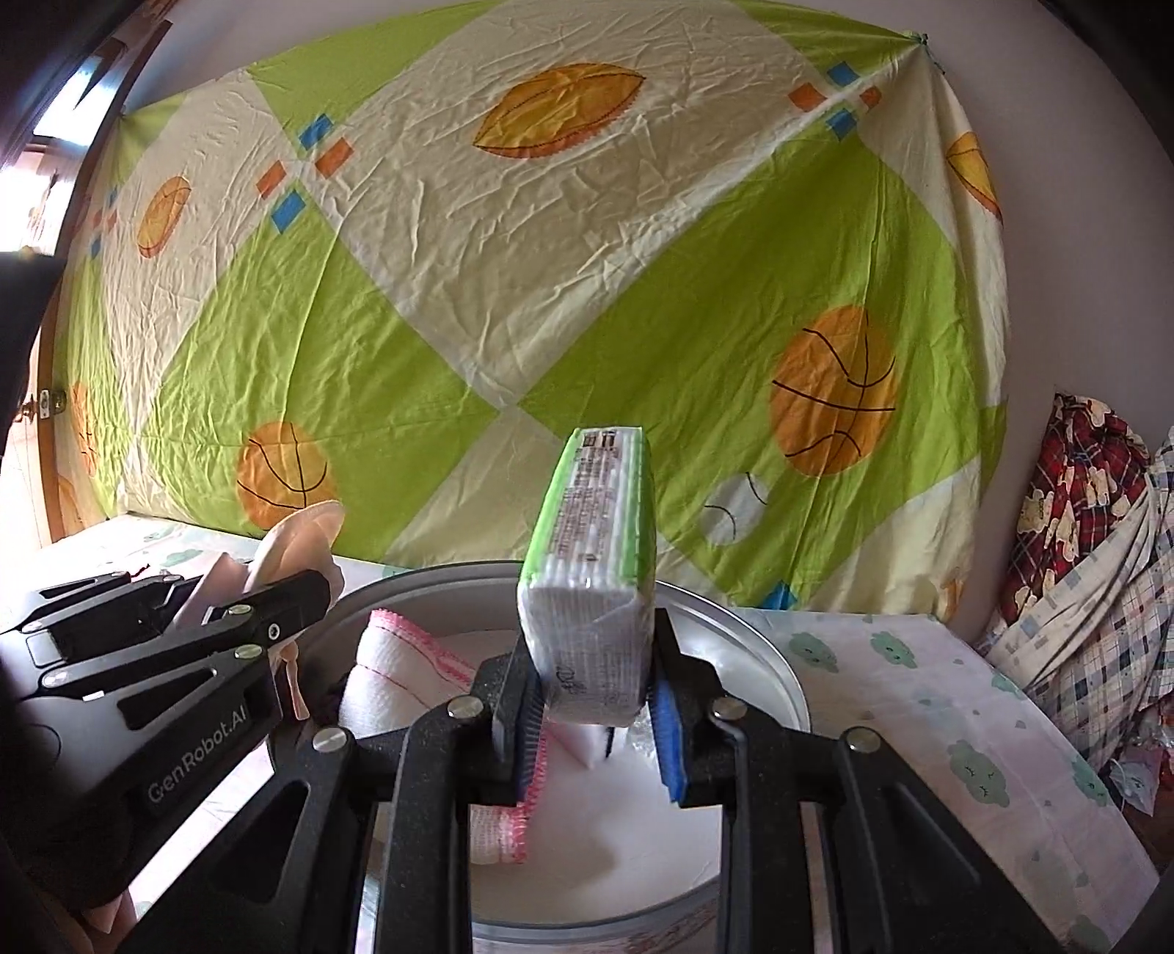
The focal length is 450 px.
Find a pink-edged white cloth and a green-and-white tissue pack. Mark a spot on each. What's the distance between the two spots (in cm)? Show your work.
Pink-edged white cloth: pixel (405, 674), depth: about 18.3 cm
Green-and-white tissue pack: pixel (585, 588), depth: about 7.8 cm
Offset across the image: about 10.4 cm
Depth offset = 18.3 - 7.8 = 10.5 cm
Distance = sqrt(offset across the image^2 + depth offset^2) = sqrt(10.4^2 + 10.5^2) = 14.8 cm
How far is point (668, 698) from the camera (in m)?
0.085
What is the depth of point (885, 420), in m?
0.359
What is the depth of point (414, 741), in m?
0.065
